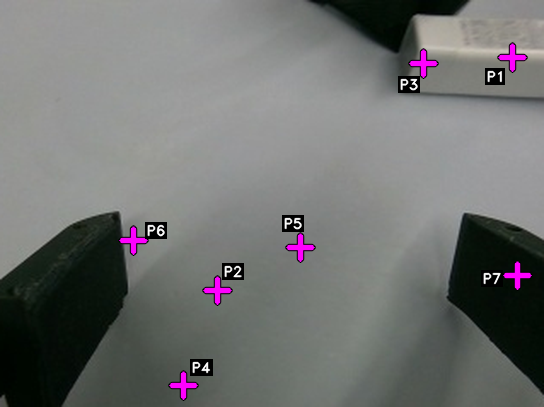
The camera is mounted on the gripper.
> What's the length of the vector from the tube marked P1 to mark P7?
8.4cm
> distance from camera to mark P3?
12.5cm
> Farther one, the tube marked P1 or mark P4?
the tube marked P1
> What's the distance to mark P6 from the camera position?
10.9cm
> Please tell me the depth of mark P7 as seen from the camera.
7.2cm
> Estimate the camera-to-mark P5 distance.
11.0cm
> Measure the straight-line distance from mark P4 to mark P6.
4.3cm
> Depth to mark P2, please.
10.3cm
